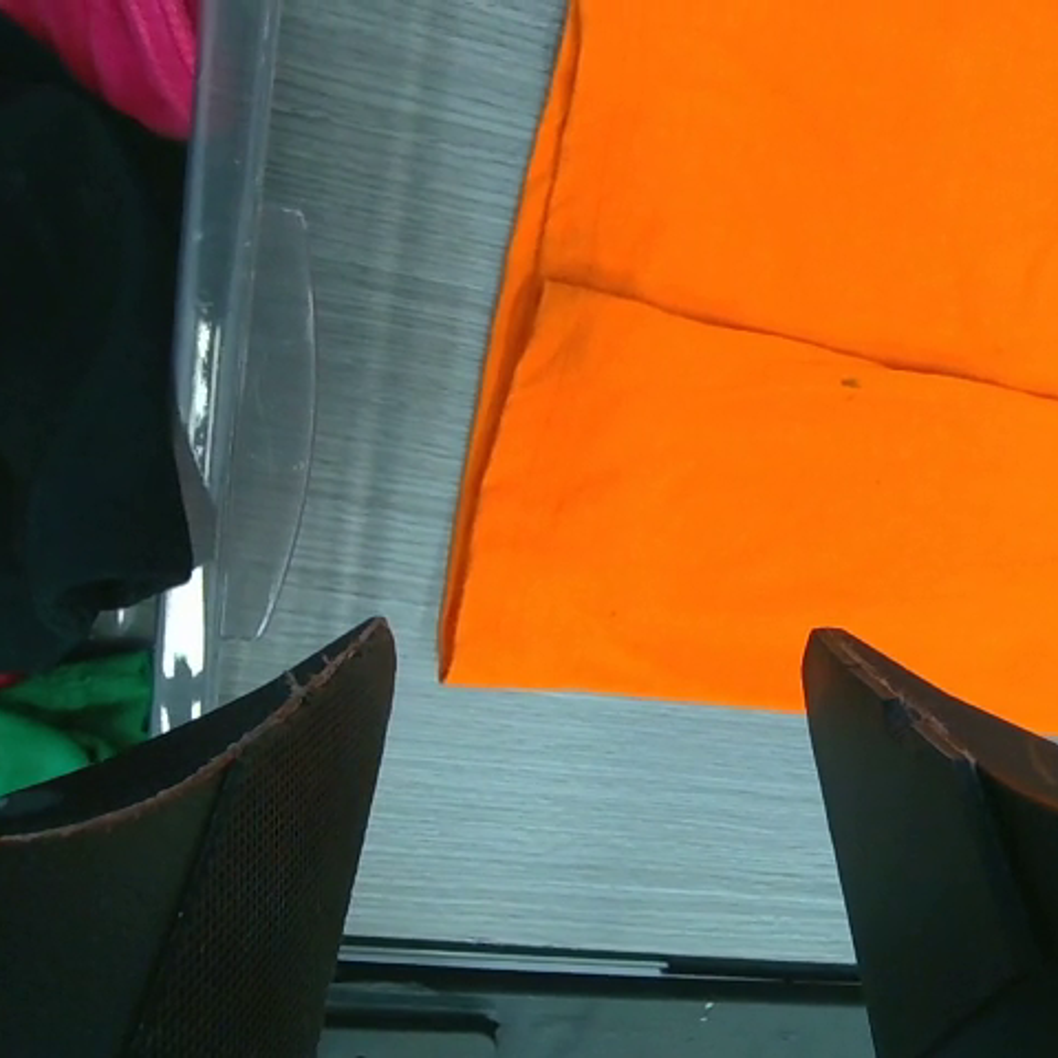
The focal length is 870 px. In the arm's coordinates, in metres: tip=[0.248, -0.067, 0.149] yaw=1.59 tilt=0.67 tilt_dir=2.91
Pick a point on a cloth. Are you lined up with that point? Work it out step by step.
Cloth: at (54, 527)
Spot straight below the gripper: (530, 495)
Offset right in the image ≈ -0.102 m
Offset up in the image ≈ 0.015 m (as if seen from straight overhead; perspective puts the point's pixel below the landing spot)
Image right, in the arm's axes = (cos(yaw), sin(yaw)) = (cos(1.59), sin(1.59)) = (-0.019, 1.000)
Image up, in the arm's axes = (-sin(yaw), cos(yaw)) = (-1.000, -0.019)
Move = offset right × image right + offset up × image up = -0.102 × (-0.019, 1.000) + 0.015 × (-1.000, -0.019) = (-0.013, -0.102) m
New position = tip + move = (0.248, -0.067) + (-0.013, -0.102) = (0.235, -0.169) m
Length of the move = √((-0.013)² + (-0.102)²) = 0.103 m
Lined up (within 0.02 m)? 0.103 ≥ 0.02, so no
